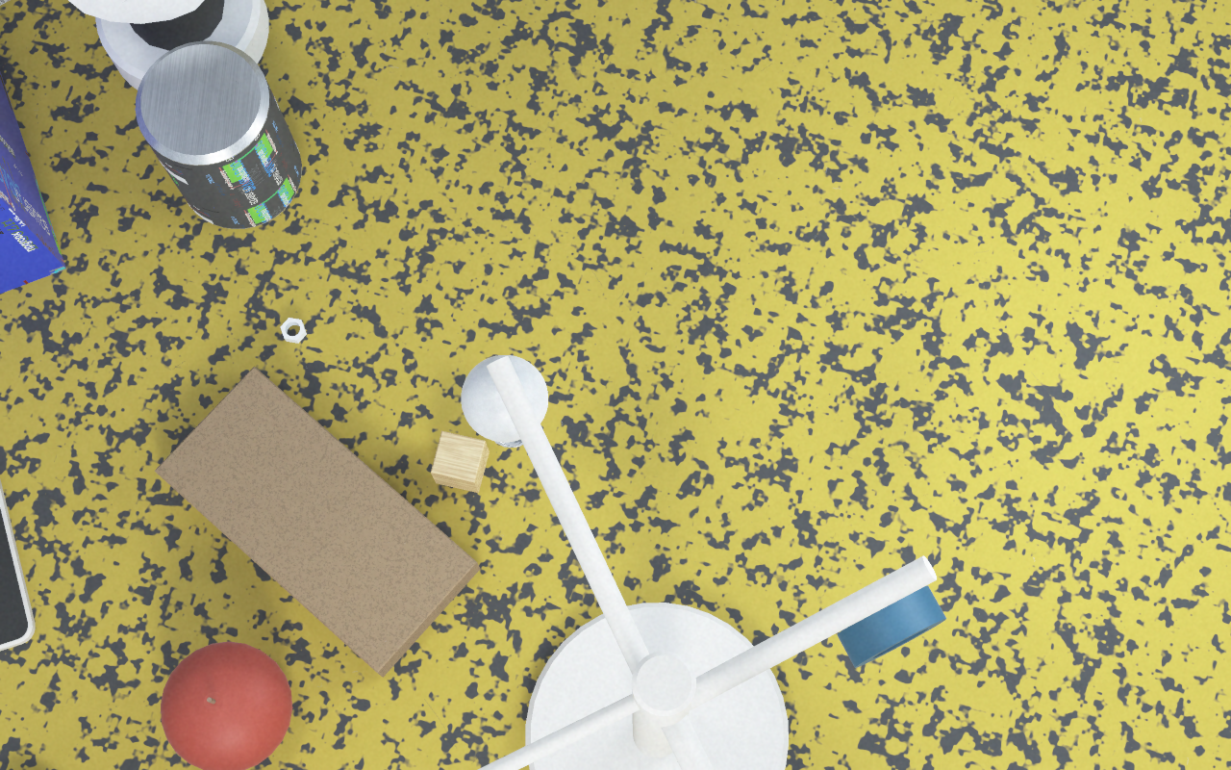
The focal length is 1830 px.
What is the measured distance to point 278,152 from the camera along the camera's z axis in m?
1.044

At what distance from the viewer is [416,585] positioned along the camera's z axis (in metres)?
1.018

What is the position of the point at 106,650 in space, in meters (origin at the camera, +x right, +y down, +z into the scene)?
(-0.288, 0.150, 1.035)

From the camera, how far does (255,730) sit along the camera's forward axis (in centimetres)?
96.7

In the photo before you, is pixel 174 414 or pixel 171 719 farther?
pixel 174 414

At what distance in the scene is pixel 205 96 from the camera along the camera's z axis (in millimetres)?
1004

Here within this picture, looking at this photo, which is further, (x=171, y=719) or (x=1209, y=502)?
(x=1209, y=502)

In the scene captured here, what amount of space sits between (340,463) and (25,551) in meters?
0.191

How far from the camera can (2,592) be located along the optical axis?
1.036 meters

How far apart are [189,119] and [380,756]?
36.6cm

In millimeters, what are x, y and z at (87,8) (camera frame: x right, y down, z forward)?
(-291, -207, 1006)

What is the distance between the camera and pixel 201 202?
1.060 m

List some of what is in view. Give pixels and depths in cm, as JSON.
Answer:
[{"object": "bulb", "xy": [491, 405], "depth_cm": 88.0}]

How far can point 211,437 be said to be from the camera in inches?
41.00

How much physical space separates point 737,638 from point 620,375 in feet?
0.556

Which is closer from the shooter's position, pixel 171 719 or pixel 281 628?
pixel 171 719

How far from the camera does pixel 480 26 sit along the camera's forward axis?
1134 millimetres
